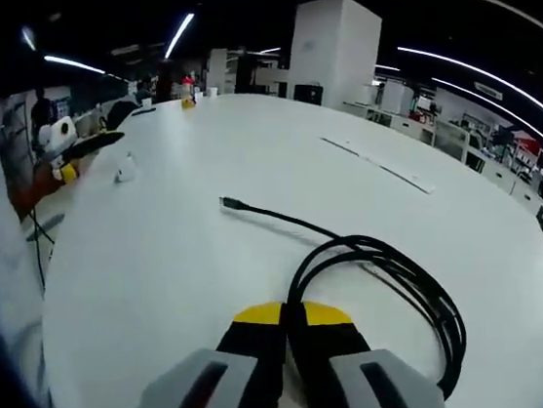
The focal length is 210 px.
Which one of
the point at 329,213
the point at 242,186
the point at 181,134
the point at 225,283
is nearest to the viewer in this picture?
the point at 225,283

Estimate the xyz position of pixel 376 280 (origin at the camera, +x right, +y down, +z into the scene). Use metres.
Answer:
(0.093, 0.068, 0.156)

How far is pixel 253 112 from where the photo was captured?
0.82m

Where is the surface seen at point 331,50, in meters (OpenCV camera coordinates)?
(0.857, -2.410, 2.429)

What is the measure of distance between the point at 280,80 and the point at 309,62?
944mm

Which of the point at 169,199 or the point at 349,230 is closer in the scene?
the point at 349,230

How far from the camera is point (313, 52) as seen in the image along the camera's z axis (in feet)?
8.88

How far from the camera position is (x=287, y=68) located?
11.521ft

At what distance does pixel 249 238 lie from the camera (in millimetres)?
197

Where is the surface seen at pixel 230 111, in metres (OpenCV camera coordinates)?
(-0.187, -0.407, 0.834)

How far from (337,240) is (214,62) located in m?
7.74

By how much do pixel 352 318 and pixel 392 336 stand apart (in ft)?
0.12

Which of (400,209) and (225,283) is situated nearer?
(225,283)

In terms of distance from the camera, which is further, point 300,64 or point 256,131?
point 300,64

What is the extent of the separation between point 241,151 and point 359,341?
0.38m

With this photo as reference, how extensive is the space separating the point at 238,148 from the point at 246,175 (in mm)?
125

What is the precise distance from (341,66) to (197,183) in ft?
10.94

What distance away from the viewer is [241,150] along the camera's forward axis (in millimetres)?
402

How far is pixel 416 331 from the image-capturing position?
0.11m

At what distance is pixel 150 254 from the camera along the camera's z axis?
17.0 cm

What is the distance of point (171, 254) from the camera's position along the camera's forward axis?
173 mm

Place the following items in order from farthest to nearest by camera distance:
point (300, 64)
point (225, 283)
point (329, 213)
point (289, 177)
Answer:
point (300, 64), point (289, 177), point (329, 213), point (225, 283)

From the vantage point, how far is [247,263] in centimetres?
17.1
